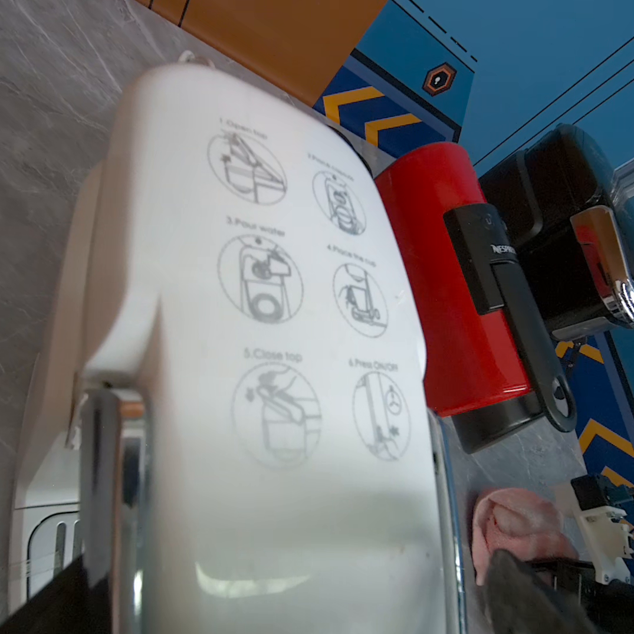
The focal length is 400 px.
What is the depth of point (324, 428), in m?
0.089
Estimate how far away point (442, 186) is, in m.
0.285
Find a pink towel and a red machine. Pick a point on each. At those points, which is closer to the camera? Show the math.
Pink towel: pixel (517, 522), depth ≈ 45.1 cm
Red machine: pixel (493, 374), depth ≈ 25.5 cm
Depths: 25.5 < 45.1
Answer: red machine
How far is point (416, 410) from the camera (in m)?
0.106
